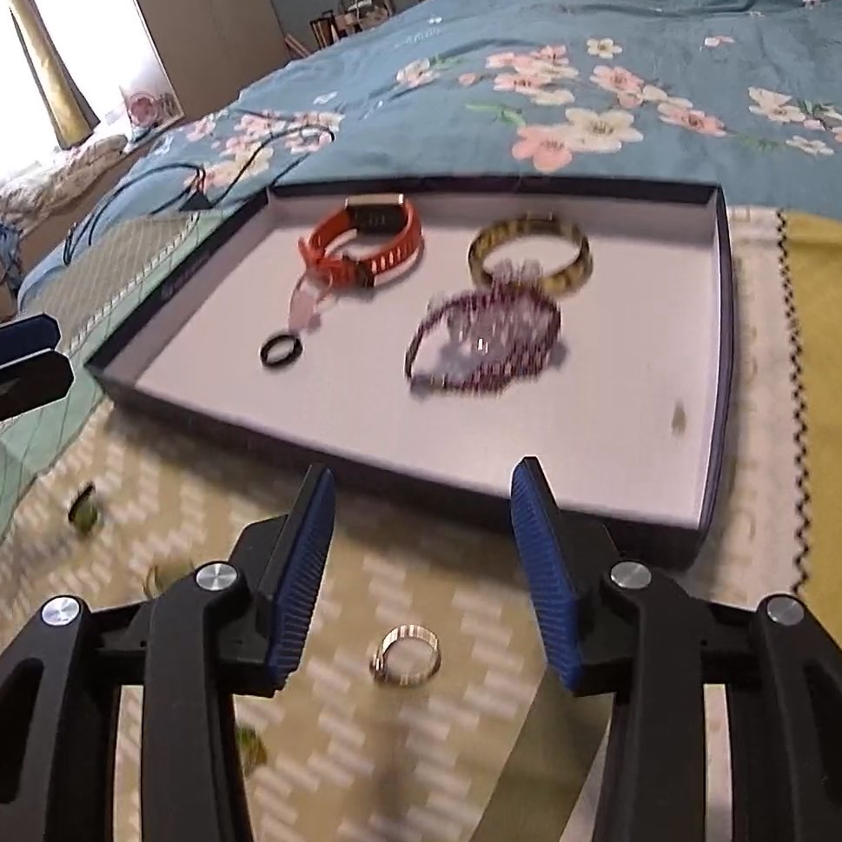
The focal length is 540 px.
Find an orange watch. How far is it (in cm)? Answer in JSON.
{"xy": [366, 213], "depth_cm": 31.0}
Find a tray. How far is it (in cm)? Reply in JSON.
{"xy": [622, 421], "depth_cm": 18.5}
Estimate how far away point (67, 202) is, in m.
1.76
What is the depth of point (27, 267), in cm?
167.3
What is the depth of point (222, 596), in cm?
7.1
